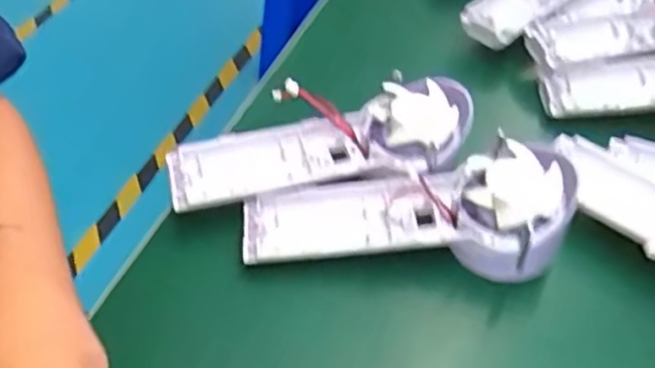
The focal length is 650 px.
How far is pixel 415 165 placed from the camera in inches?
14.67

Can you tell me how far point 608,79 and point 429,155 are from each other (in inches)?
6.80

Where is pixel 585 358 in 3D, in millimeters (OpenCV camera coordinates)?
(152, 103, 392)

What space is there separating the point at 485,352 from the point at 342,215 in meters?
0.138

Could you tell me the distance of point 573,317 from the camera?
1.250ft

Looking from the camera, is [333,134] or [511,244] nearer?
[511,244]

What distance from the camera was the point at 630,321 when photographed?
367 millimetres

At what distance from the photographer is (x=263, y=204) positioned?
0.367 meters

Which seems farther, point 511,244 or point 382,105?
point 382,105

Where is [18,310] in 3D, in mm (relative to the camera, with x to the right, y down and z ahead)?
(-120, 49, 251)

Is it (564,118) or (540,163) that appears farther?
(564,118)

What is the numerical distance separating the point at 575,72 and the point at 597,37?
0.157 feet

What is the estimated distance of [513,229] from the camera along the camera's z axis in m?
0.333

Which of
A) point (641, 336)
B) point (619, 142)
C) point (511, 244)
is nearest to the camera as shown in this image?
point (511, 244)

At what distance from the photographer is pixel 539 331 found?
39.6cm

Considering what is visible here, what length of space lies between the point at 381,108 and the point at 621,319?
180 mm

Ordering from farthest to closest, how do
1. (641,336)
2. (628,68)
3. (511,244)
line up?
1. (628,68)
2. (641,336)
3. (511,244)

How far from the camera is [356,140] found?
38.9cm

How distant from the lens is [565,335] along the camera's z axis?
1.276 ft

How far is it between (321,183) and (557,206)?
0.124m

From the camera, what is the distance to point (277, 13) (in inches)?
53.36

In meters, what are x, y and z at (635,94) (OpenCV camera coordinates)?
(0.217, -0.063, 0.466)

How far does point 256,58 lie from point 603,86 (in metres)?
1.128
